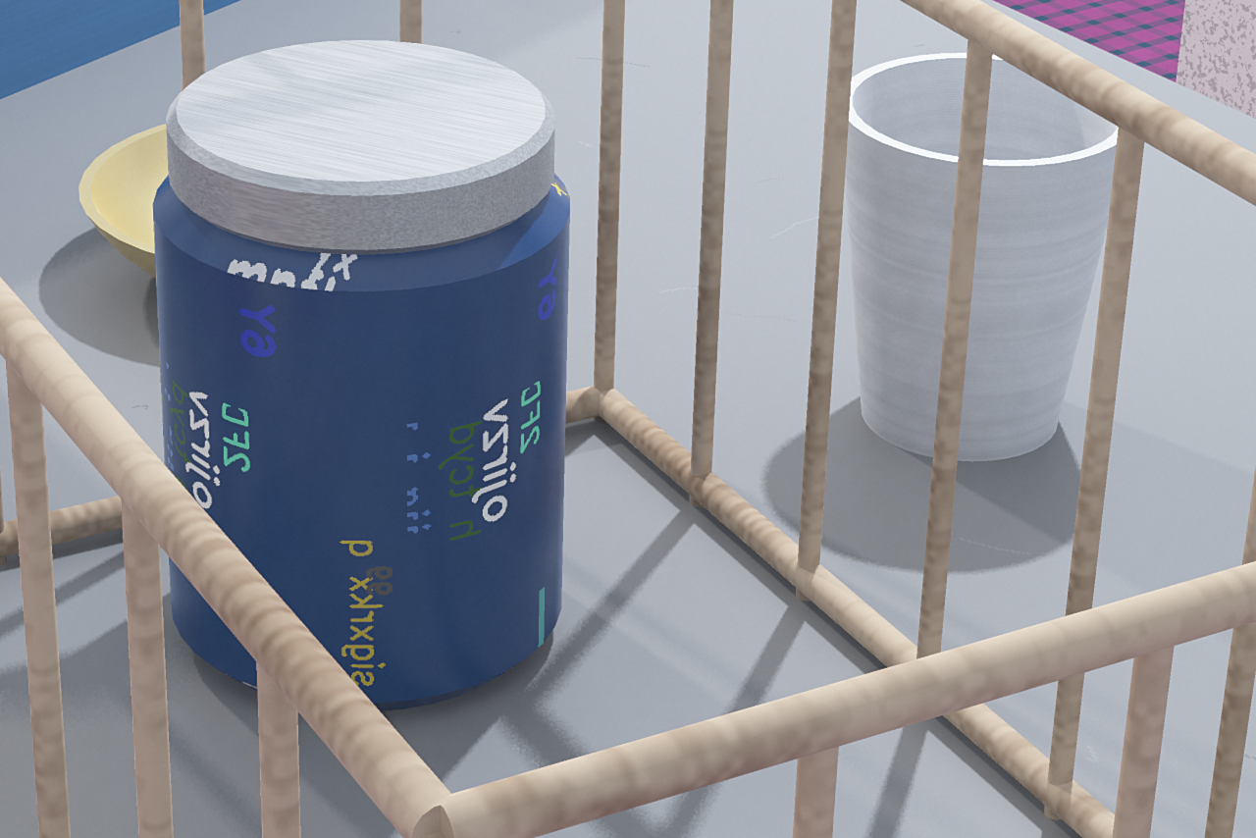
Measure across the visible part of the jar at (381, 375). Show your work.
Real size: about 8.0 cm
Opposite edges: (160, 375), (565, 375)
Size in the image = 565 - 160 = 405 px
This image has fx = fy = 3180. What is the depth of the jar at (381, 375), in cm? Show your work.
Depth = focal length * real size / size in the image = 3180 * 8.0 / 405 = 62.8 cm
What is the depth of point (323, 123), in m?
0.612
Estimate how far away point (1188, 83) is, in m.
2.821
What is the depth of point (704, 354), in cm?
70.3
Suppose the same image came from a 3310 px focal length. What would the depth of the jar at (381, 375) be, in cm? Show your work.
Depth = focal length * real size / size in the image = 3310 * 8.0 / 405 = 65.4 cm
